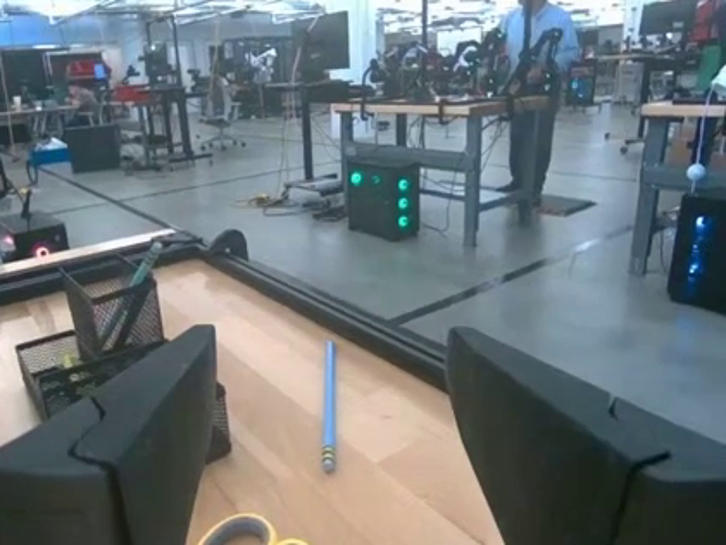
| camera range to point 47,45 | 4.34 m |
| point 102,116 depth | 4.72 m |
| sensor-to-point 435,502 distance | 0.35 m |
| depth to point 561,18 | 3.49 m |
